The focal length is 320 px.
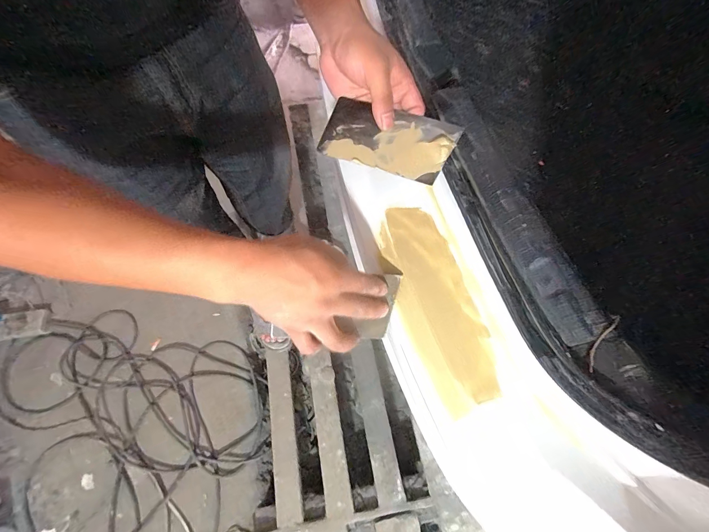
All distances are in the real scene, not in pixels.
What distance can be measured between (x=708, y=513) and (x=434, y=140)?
35.4cm

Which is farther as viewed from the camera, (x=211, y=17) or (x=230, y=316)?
(x=230, y=316)

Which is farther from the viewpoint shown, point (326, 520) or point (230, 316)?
point (230, 316)

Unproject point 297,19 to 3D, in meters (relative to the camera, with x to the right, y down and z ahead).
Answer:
(-0.284, -1.225, 1.603)

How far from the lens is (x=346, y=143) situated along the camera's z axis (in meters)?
0.343

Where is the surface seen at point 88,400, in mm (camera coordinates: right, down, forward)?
(-762, 386, 923)

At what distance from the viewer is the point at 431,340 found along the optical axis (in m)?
0.339

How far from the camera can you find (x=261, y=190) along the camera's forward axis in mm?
729

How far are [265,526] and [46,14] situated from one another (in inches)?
39.67

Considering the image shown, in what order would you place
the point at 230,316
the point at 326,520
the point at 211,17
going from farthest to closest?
the point at 230,316
the point at 326,520
the point at 211,17

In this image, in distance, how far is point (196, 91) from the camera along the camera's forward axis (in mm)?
452

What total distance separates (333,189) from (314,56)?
0.769 meters

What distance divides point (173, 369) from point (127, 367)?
0.138m

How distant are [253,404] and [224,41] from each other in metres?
0.867

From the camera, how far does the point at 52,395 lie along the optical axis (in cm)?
93.2

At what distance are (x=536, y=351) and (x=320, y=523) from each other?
30.55 inches

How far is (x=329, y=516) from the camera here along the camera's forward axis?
0.794 m

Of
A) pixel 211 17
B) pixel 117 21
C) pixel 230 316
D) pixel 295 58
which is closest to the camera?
pixel 117 21

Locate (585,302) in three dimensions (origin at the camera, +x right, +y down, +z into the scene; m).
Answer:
(0.218, 0.034, 0.304)

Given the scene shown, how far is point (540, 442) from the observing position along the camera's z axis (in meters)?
0.297

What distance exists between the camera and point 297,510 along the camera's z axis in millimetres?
787

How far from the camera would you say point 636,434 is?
245mm

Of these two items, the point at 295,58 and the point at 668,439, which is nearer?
the point at 668,439
